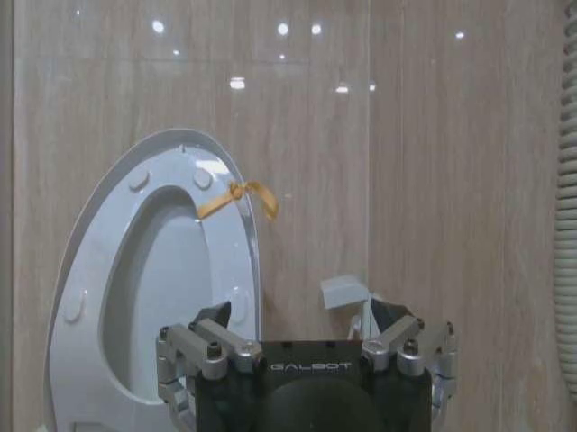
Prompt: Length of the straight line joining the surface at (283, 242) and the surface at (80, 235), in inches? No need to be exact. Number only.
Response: 19

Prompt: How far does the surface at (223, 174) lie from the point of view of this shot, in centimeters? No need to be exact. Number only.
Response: 59

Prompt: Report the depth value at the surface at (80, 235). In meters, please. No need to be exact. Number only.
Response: 0.57

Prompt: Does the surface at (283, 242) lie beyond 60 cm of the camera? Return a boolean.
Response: true

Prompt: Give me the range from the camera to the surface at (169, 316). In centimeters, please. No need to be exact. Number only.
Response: 58

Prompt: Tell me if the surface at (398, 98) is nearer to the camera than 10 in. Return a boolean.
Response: false

